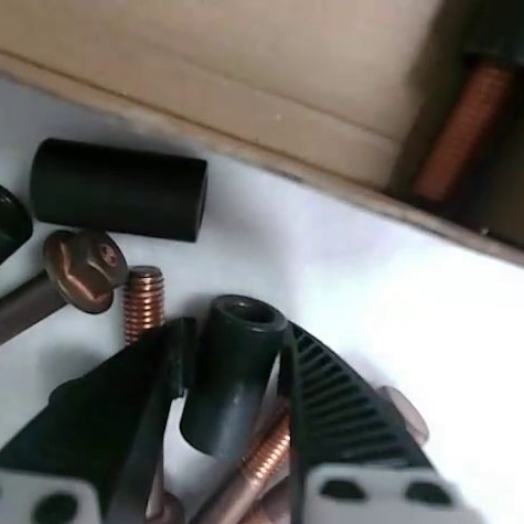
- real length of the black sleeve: 3.9 centimeters
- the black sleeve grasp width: 1.7 centimeters
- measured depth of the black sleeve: 11.5 centimeters
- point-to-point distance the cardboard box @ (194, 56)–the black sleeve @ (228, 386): 7.3 centimeters
